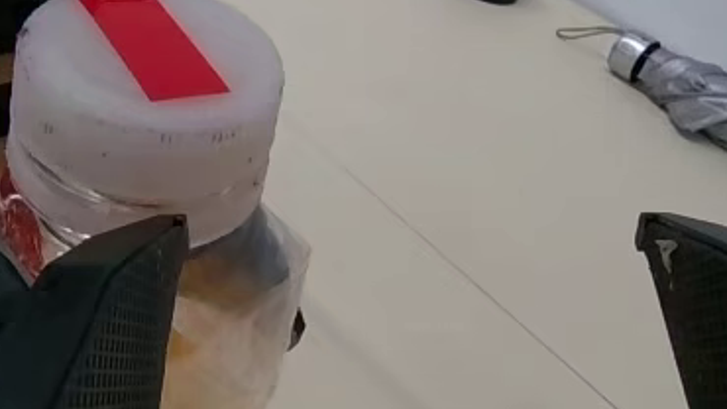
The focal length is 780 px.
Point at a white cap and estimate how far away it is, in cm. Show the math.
Location: (103, 156)
Opposite edges: (13, 101), (273, 124)
Apparent size = sqrt((273 - 13)**2 + (124 - 101)**2) = 261 px
True size ~ 3.9 cm
Depth = focal length * true size / apparent size = 780 * 3.9 / 261 = 11.7 cm
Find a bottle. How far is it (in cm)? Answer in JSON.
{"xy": [146, 87], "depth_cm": 11.2}
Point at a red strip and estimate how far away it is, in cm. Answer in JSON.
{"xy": [138, 26], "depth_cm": 12.3}
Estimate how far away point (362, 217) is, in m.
0.40
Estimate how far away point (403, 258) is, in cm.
38.1
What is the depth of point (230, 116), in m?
0.11
